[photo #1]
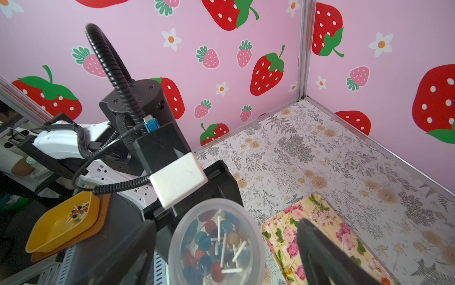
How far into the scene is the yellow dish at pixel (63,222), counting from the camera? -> 0.715 meters.
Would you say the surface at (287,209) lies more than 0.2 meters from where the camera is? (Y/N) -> Y.
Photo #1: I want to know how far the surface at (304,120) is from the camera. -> 0.731 meters.
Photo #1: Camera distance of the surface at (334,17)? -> 0.553 meters.
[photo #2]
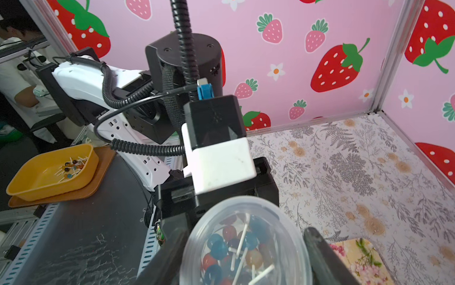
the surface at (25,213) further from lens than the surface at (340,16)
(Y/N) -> Y.
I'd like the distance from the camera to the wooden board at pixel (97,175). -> 0.779 meters.
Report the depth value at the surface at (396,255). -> 0.446 meters.
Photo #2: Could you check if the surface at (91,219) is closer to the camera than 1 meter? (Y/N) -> Y.
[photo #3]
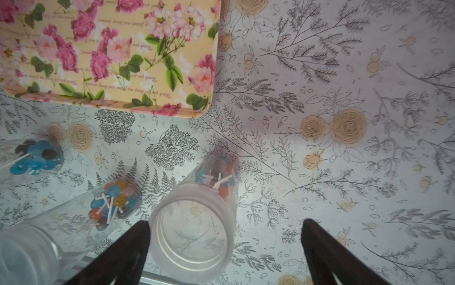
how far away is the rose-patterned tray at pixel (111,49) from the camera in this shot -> 0.208 meters.
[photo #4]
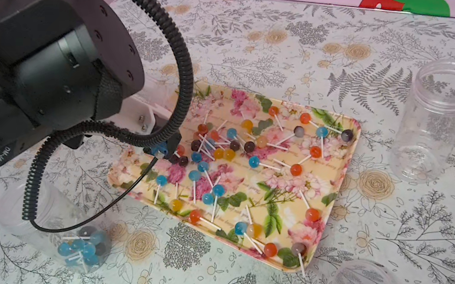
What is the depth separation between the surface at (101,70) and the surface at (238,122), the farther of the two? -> 0.288 meters.
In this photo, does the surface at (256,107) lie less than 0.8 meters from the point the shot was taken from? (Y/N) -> Y.
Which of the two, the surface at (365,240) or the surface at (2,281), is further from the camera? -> The surface at (2,281).
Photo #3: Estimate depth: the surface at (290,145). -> 0.201 meters.
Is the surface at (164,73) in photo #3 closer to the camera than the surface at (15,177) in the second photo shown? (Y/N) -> Y.
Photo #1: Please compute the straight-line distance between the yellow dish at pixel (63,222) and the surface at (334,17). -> 1.344 meters.
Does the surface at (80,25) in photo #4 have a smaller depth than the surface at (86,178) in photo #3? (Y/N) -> Y.
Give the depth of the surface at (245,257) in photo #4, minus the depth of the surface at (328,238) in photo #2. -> -0.169 meters.
